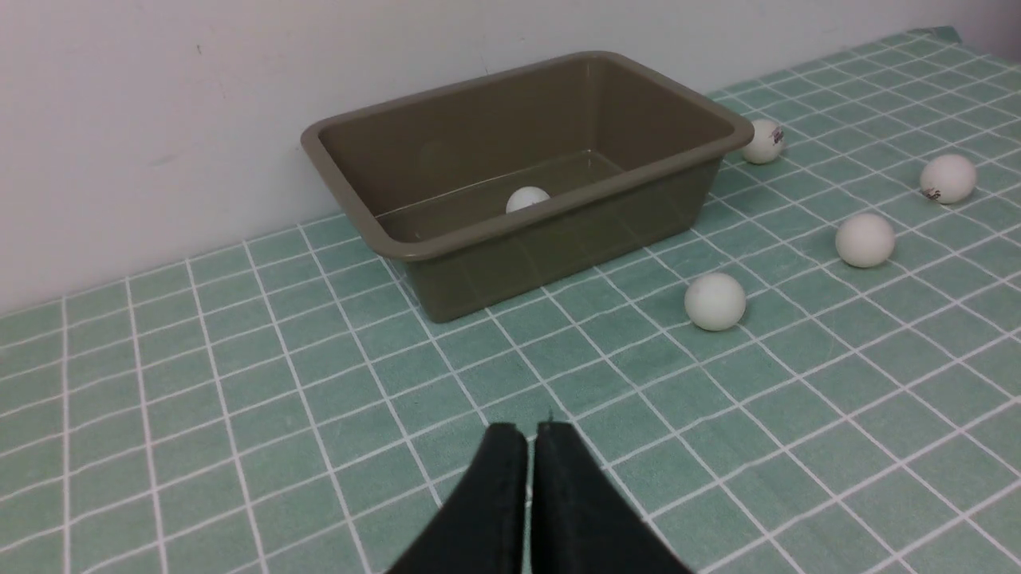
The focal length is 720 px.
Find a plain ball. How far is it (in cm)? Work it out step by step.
Pixel: (866, 237)
Opposite edges: (865, 213), (865, 267)
Span in the image = 267 − 213 = 54 px
Real span ≈ 4.0 cm
Depth = focal length × real span ÷ span in the image = 720 × 4.0 ÷ 54 = 53.3 cm
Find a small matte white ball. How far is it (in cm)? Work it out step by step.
Pixel: (714, 296)
Opposite edges: (688, 315), (742, 288)
Span in the image = √((742 − 688)² + (315 − 288)²) = 60 px
Real span ≈ 4.0 cm
Depth = focal length × real span ÷ span in the image = 720 × 4.0 ÷ 60 = 48.0 cm
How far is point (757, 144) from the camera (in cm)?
66.2
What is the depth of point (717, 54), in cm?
79.2
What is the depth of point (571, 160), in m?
0.71
